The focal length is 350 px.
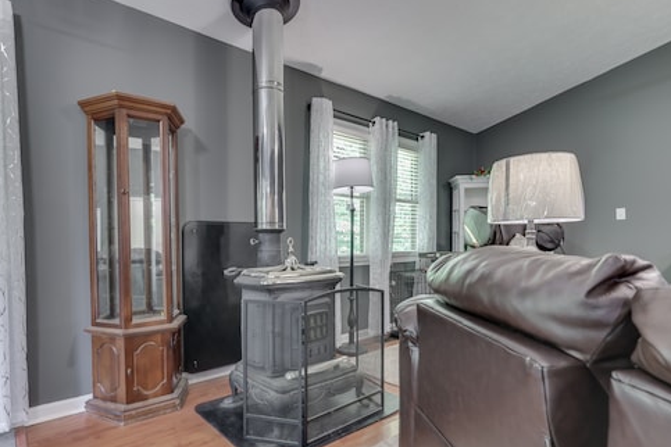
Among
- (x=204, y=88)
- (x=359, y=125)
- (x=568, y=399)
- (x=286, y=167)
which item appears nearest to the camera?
(x=568, y=399)

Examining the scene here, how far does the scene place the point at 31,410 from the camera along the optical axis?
177 centimetres

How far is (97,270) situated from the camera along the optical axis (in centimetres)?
199

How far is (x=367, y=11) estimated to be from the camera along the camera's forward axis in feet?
8.82

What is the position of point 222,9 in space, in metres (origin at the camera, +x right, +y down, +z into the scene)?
(-0.79, -1.46, 2.43)

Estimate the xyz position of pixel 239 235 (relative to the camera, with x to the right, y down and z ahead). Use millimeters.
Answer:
(-776, 98, 2705)

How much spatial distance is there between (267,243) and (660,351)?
2.02 meters

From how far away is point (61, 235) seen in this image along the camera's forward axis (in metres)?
1.97

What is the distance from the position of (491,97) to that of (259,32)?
3.09 m

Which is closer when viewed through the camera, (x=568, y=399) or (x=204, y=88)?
(x=568, y=399)

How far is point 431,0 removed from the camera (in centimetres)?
272

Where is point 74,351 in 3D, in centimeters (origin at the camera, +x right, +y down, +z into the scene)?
(-162, 80, 196)

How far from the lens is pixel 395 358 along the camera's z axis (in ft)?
10.2

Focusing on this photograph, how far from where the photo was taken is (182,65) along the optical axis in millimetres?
2518

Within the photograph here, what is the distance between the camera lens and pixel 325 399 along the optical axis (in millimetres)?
2123

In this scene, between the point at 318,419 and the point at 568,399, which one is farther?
the point at 318,419

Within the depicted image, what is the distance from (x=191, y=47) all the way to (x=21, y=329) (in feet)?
7.05

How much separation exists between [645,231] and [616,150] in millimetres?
898

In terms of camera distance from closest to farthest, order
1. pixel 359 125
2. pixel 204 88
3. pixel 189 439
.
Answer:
pixel 189 439, pixel 204 88, pixel 359 125

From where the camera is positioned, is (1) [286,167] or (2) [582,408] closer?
(2) [582,408]

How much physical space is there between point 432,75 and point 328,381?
10.1ft

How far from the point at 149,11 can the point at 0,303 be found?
2.04 meters

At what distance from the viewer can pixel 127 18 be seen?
2.27m
